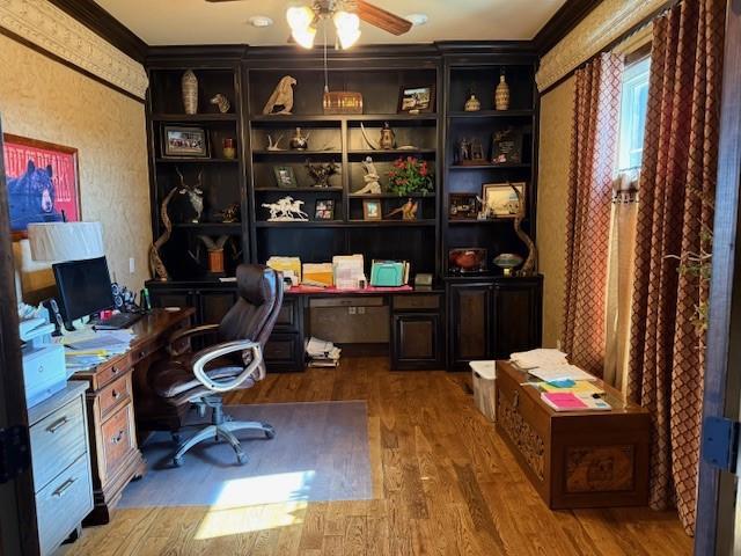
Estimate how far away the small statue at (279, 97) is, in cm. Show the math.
Edges: (288, 75), (276, 114)
True span ≈ 34.7 cm
Span in the image = sqrt((288 - 276)^2 + (114 - 75)^2) = 41 px
Focal length ≈ 510 px
Distance = focal length * true span / span in the image = 510 * 34.7 / 41 = 431.6 cm
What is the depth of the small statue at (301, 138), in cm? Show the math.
Edges: (299, 127), (299, 150)
True span ≈ 20.7 cm
Span in the image = 150 - 127 = 23 px
Distance = focal length * true span / span in the image = 510 * 20.7 / 23 = 459.0 cm
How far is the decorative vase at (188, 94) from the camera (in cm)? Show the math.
Edges: (189, 69), (189, 114)
True span ≈ 38.3 cm
Span in the image = 114 - 69 = 45 px
Distance = focal length * true span / span in the image = 510 * 38.3 / 45 = 434.1 cm
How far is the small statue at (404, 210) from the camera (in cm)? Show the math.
Edges: (386, 218), (414, 199)
True span ≈ 30.3 cm
Span in the image = sqrt((414 - 386)^2 + (218 - 199)^2) = 34 px
Distance = focal length * true span / span in the image = 510 * 30.3 / 34 = 454.5 cm
